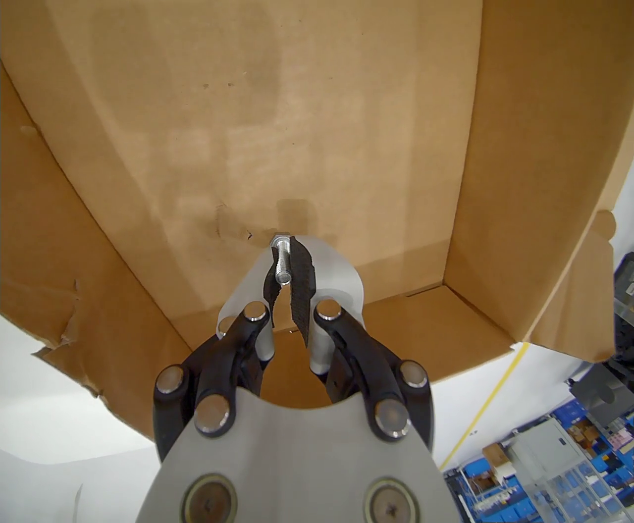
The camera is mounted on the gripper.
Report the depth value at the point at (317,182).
127 mm

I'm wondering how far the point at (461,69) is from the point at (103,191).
180 mm

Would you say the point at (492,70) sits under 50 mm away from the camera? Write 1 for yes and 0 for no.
0

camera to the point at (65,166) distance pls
98 mm

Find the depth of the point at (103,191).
107 mm

